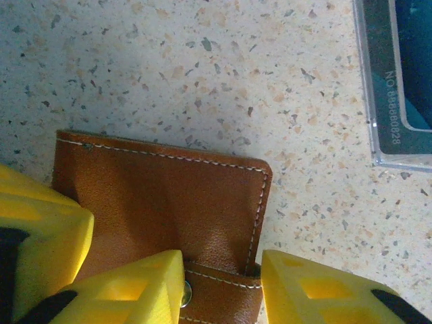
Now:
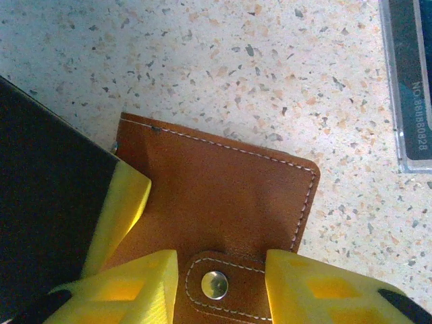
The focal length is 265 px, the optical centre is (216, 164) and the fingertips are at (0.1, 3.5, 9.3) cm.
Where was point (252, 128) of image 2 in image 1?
[216, 133]
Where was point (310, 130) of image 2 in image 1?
[279, 130]
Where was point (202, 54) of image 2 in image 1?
[152, 53]
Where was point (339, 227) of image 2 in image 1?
[314, 227]
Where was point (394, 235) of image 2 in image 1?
[368, 228]
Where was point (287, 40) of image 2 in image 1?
[249, 29]
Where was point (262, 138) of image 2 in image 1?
[228, 144]
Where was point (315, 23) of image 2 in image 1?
[279, 6]
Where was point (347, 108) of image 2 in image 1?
[317, 102]
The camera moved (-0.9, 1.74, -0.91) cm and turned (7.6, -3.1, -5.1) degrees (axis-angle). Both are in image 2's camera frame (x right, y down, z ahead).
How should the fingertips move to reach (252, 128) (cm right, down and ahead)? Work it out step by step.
Match in image 1: (216, 133)
Lens distortion: small
With the camera's turn undone = (216, 133) rotated by (-7.6, 3.1, 5.1) degrees = (231, 169)
Disparity in y = 169 − 128 = 41 px
Pixels from centre = 169 − 164 = 5 px
Depth = (focal length × move down − pixels from centre × move ahead) ÷ disparity = (265 × 1.74 − 5 × (-0.91)) ÷ 41 = (461.1 − (-4.55)) ÷ 41 = 465.65 ÷ 41 = 11.4 cm
Right of the camera = (x − centre x) × depth ÷ focal length = (252 − 216) × 11.4 ÷ 265 = 1.5 cm
Down from the camera = (y − centre y) × depth ÷ focal length = (128 − 164) × 11.4 ÷ 265 = -1.5 cm
Offset = (right, down, depth) − fingertips = (1.5, -1.5, 11.4) − (0.1, 3.5, 9.3) = (1.4, -5.0, 2.1) cm
Between the fingers? no
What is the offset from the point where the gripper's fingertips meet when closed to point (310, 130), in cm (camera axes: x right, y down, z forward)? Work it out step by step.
Match in image 1: (279, 130)
Lens distortion: small
With the camera's turn undone = (279, 130) rotated by (-7.6, 3.1, 5.1) degrees = (295, 171)
Disparity in y = 171 − 130 = 41 px
Pixels from centre = 171 − 164 = 7 px
Depth = (focal length × move down − pixels from centre × move ahead) ÷ disparity = (265 × 1.74 − 7 × (-0.91)) ÷ 41 = (461.1 − (-6.37)) ÷ 41 = 467.47 ÷ 41 = 11.4 cm
Right of the camera = (x − centre x) × depth ÷ focal length = (310 − 216) × 11.4 ÷ 265 = 4.0 cm
Down from the camera = (y − centre y) × depth ÷ focal length = (130 − 164) × 11.4 ÷ 265 = -1.5 cm
Offset = (right, down, depth) − fingertips = (4.0, -1.5, 11.4) − (0.1, 3.5, 9.3) = (3.9, -5.0, 2.1) cm
Between the fingers? no
